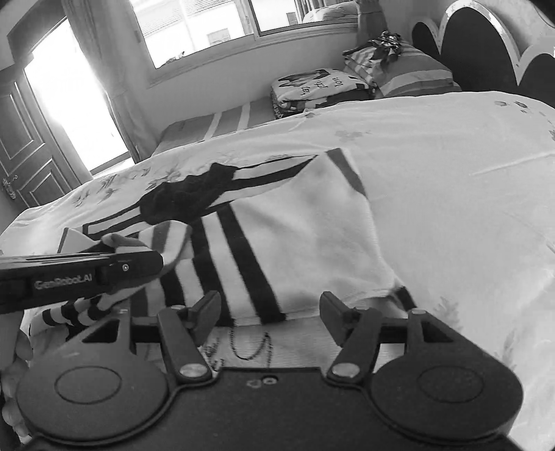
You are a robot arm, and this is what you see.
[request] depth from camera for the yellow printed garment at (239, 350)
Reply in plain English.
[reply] The camera sees the yellow printed garment at (239, 350) at a depth of 17 cm.
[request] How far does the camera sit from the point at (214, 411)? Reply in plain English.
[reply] The point at (214, 411) sits 4 cm from the camera.
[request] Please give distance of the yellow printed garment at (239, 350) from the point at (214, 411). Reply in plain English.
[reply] The 3D distance between the yellow printed garment at (239, 350) and the point at (214, 411) comes to 14 cm.
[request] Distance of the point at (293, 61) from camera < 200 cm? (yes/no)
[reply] yes
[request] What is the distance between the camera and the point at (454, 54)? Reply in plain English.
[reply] The camera is separated from the point at (454, 54) by 93 cm.
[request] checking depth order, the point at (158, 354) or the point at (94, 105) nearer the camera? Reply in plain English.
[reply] Of the point at (94, 105) and the point at (158, 354), the one nearer the lens is the point at (158, 354).
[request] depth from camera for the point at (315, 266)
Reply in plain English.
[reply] From the lens, the point at (315, 266) is about 20 cm away.
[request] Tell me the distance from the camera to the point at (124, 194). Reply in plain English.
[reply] In this image, the depth of the point at (124, 194) is roughly 43 cm.
